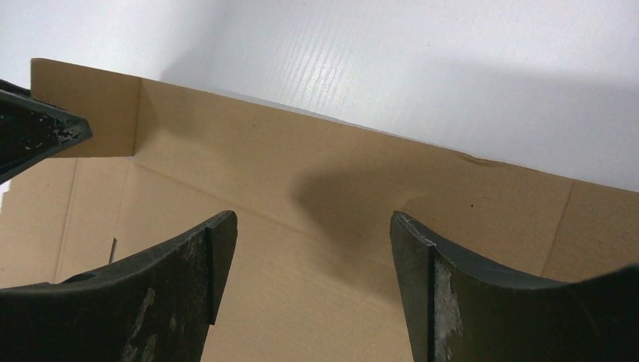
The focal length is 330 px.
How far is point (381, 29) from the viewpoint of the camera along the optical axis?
15.8 centimetres

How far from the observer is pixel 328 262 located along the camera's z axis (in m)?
0.17

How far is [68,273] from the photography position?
25.2cm

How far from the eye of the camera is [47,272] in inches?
10.40

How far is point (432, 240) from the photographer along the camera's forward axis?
10.4 centimetres

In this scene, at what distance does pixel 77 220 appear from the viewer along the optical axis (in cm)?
24.9

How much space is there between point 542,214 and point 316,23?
0.456ft

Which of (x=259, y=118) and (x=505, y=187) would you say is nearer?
(x=505, y=187)

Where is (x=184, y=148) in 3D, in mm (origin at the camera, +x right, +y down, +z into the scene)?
(-89, -20, 205)

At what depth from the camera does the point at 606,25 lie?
0.12 meters

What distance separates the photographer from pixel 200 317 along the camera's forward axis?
0.352ft

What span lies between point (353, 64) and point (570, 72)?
9.1 centimetres

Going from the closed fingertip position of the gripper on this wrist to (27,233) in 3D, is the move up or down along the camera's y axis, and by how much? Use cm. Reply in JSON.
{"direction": "down", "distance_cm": 2.8}

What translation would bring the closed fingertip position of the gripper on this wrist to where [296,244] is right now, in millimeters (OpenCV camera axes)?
(-10, 16, 23)

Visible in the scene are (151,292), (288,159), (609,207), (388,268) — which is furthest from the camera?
(288,159)

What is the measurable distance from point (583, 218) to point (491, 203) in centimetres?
3.1

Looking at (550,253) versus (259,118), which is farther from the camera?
(259,118)

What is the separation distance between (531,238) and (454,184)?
3.6 cm

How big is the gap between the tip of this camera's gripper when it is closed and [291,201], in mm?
28

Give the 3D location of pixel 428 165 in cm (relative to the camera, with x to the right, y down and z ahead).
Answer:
(4.6, -0.6, 14.6)

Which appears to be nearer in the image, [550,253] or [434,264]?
[434,264]

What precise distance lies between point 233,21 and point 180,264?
159mm

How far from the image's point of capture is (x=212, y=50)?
203 mm

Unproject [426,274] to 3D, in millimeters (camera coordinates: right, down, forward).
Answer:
(30, 28, 97)

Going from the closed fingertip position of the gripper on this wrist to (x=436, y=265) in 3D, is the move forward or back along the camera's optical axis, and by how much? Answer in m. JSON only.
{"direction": "back", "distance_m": 0.060}

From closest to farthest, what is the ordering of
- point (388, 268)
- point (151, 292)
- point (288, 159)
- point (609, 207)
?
point (151, 292) < point (609, 207) < point (388, 268) < point (288, 159)

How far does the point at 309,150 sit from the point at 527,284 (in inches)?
4.83
